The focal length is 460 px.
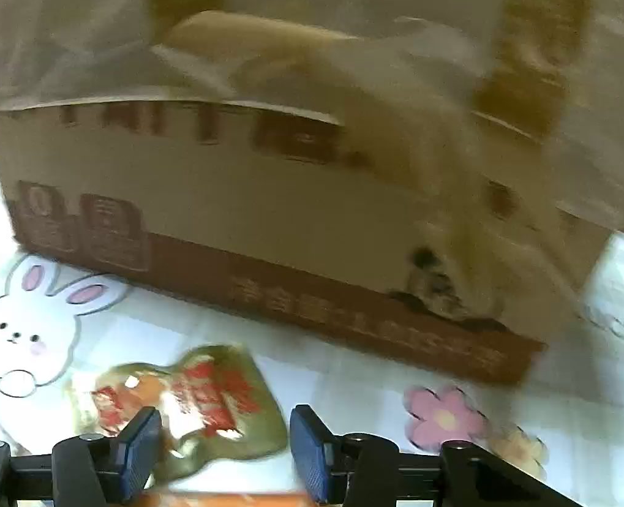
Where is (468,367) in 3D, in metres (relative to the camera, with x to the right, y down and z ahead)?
(0.075, 0.051, 0.204)

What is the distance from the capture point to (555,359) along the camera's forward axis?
232 mm

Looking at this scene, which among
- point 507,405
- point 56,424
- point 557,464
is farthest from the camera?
point 507,405

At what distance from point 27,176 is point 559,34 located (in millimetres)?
233

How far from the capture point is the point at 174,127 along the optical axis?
16.5 centimetres

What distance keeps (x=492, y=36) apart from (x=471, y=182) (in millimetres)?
51

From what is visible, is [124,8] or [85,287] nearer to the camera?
[124,8]

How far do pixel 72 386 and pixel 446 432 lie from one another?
0.543 feet

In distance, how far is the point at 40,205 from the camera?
20.5 cm

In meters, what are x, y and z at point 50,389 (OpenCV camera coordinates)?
(-0.111, 0.057, 0.168)

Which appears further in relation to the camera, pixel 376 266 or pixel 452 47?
pixel 376 266

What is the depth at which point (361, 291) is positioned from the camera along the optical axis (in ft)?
0.63

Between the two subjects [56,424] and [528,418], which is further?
[528,418]

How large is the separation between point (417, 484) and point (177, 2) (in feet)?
0.51

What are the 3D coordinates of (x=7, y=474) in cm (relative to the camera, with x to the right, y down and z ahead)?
(-5.5, 4.0, 6.4)

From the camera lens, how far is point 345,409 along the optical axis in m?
0.19

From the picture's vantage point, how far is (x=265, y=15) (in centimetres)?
13.3

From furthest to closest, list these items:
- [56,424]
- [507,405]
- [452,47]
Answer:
[507,405] → [56,424] → [452,47]

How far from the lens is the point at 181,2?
134mm

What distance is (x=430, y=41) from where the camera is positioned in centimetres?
12.9

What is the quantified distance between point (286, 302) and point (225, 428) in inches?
2.50

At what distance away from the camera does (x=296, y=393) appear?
190 millimetres

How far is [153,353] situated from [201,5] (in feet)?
0.48
